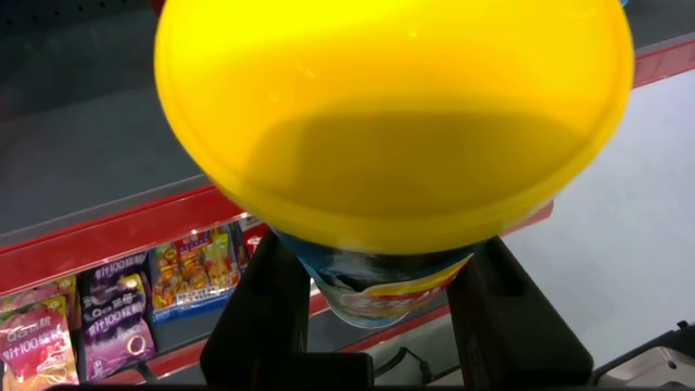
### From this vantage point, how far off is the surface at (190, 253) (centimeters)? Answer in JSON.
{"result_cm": 67}

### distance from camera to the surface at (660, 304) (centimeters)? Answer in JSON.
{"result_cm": 124}

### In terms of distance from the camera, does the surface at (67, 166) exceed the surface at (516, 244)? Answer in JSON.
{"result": false}

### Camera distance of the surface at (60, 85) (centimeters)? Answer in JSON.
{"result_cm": 36}

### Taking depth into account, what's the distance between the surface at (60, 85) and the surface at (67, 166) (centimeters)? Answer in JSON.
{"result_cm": 12}

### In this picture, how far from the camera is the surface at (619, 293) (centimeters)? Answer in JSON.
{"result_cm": 124}

